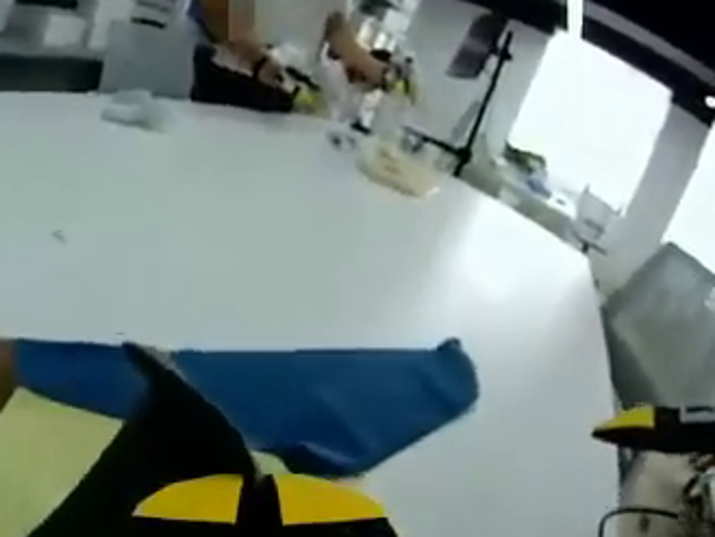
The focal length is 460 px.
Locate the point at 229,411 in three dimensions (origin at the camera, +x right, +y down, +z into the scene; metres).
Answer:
(-0.084, 0.098, 0.293)

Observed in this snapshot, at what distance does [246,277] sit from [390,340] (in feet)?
0.537

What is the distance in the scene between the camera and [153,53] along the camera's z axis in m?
1.830

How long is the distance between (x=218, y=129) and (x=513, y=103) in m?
5.115

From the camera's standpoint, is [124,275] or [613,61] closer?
[124,275]

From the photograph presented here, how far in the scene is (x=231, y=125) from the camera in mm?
1092

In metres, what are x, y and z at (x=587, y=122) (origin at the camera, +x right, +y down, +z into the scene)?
(2.843, -1.693, 4.887)

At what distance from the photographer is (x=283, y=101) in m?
1.554

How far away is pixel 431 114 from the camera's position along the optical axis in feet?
17.048

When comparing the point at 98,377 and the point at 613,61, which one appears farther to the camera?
the point at 613,61

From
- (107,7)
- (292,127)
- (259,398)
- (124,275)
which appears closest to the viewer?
(259,398)

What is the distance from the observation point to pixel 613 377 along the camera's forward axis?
40.21 inches

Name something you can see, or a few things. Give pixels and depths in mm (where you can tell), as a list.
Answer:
- blue sleeve [327,398]: 351 mm
- black cloth [196,440]

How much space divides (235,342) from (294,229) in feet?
0.978

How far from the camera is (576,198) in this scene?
4997 mm

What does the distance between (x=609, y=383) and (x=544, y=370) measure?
0.572 feet

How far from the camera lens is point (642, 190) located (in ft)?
15.288

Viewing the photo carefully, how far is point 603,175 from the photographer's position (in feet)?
16.009
